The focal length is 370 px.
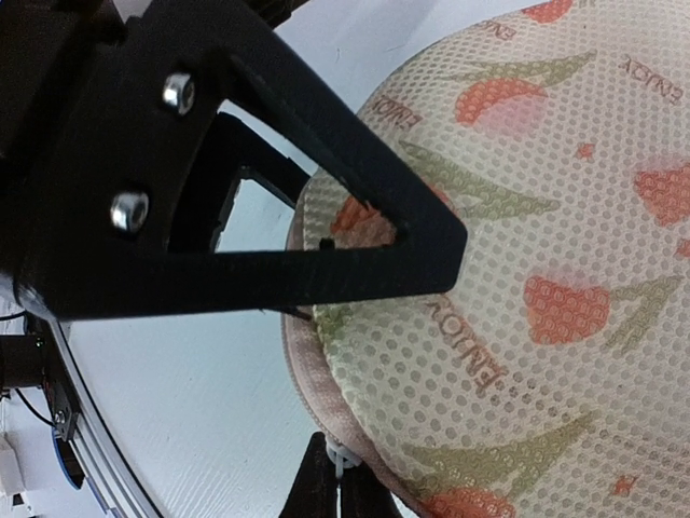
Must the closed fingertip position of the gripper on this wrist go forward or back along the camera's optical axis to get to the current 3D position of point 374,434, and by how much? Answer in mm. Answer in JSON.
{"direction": "back", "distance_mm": 22}

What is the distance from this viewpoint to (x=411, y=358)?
0.249ft

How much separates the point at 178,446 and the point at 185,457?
0.01 meters

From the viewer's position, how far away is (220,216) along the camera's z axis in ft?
0.38

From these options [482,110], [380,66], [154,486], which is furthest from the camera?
[154,486]

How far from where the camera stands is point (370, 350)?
78mm

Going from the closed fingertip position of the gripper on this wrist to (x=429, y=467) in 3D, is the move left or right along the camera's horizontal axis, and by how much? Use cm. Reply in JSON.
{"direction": "right", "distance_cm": 1.8}

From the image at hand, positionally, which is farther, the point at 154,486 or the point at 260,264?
the point at 154,486

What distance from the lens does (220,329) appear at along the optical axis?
220 mm

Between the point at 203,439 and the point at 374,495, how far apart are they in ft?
0.66

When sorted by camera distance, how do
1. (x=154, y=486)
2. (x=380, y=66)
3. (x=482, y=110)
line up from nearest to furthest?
(x=482, y=110), (x=380, y=66), (x=154, y=486)

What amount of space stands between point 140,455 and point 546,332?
0.33 meters

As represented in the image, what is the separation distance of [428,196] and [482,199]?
0.02m

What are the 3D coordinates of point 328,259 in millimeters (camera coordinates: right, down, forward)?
(-2, 0, 68)

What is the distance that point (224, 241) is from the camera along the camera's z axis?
0.23 m

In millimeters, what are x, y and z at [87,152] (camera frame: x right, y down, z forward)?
(-38, -16, 46)

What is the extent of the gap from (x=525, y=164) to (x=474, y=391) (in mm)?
57

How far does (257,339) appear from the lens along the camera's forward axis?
206mm

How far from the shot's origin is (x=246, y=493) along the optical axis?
0.658ft

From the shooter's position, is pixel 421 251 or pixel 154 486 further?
pixel 154 486

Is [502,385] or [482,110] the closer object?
[502,385]

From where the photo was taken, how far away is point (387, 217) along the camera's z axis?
75 millimetres

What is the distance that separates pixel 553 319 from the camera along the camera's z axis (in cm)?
7.0

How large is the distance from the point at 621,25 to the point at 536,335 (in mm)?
105

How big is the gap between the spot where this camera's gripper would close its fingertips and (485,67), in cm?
11.7

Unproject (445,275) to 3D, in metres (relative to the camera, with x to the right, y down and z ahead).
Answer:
(0.023, 0.003, 0.078)

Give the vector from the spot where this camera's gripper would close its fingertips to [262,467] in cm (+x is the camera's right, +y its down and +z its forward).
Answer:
(-4.6, 7.4, 10.2)
